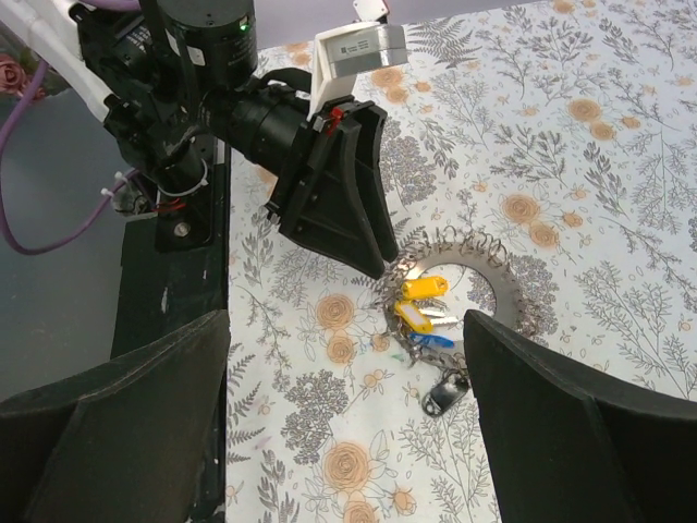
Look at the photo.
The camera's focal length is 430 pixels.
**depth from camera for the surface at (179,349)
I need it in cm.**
approximately 10.5 centimetres

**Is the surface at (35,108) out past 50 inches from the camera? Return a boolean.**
false

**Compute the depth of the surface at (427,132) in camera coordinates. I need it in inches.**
approximately 21.6 inches

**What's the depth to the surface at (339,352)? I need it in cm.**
approximately 42.1 centimetres

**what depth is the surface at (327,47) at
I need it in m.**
approximately 0.261 metres

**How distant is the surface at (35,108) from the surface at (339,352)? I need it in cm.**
approximately 63.3 centimetres

